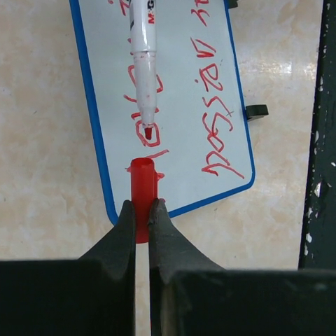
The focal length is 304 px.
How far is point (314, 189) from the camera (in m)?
0.37
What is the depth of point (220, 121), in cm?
32.2
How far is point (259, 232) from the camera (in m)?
0.38
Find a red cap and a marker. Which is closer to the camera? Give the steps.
Red cap: pixel (142, 184), depth ~ 13.8 cm
Marker: pixel (143, 77), depth ~ 11.6 cm
Comparison: 11.6 < 13.8
Answer: marker
